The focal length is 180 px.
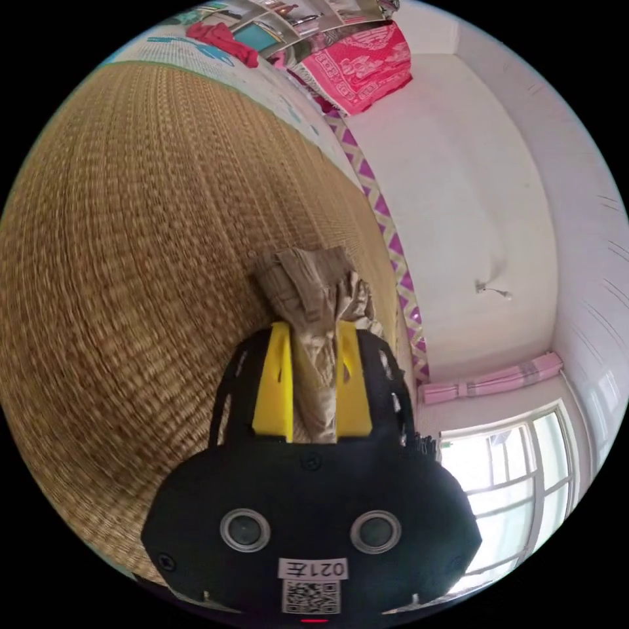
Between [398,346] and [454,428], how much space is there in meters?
2.13

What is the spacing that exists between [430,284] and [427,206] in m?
1.07

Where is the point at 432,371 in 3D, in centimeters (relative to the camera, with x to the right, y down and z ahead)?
(207.7, 93.7, 293.8)

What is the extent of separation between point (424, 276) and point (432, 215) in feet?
2.77

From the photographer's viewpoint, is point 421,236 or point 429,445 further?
point 421,236

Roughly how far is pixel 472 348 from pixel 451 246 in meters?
1.73

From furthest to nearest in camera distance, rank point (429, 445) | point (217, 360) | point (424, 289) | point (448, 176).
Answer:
point (424, 289) → point (448, 176) → point (429, 445) → point (217, 360)

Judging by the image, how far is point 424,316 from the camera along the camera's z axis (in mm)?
2599

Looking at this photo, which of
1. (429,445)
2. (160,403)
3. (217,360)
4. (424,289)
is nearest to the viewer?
(160,403)

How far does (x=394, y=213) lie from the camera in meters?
2.10

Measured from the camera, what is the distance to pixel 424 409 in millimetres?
2634

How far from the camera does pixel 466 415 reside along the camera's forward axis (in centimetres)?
213.5

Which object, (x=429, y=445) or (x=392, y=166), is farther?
(x=392, y=166)

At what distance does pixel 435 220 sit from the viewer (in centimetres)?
192.3

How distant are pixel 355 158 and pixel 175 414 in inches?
115.14

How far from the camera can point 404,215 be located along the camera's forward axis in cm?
206.6

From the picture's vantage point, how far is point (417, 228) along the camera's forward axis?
2078mm

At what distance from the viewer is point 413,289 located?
8.154 feet

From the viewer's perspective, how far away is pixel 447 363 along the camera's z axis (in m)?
2.77

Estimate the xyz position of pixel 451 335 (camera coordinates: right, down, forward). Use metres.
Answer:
(2.150, 0.261, 2.546)

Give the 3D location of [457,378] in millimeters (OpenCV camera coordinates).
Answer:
(2574, 1082, 2753)

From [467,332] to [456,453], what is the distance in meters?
1.90
